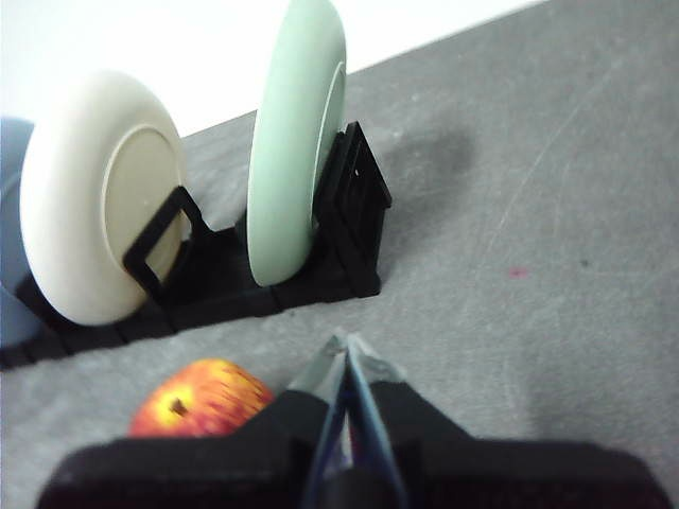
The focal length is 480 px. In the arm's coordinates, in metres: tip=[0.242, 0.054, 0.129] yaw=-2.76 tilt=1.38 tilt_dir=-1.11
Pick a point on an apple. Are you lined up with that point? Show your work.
Apple: at (203, 398)
Going straight down, the gripper lands: below the image
Gap right in the image ≈ -0.097 m
Gap up in the image ≈ 0.056 m
Image right, in the arm's axes = (cos(yaw), sin(yaw)) = (cos(-2.76), sin(-2.76)) = (-0.928, -0.372)
Image up, in the arm's axes = (-sin(yaw), cos(yaw)) = (0.372, -0.928)
Move = gap right × image right + gap up × image up = -0.097 × (-0.928, -0.372) + 0.056 × (0.372, -0.928) = (0.111, -0.016) m
Goal = tip + move = (0.242, 0.054) + (0.111, -0.016) = (0.353, 0.038) m
Distance to move = √(0.111² + (-0.016)²) = 0.112 m
Lined up (within 0.02 m)? 0.112 ≥ 0.02, so no
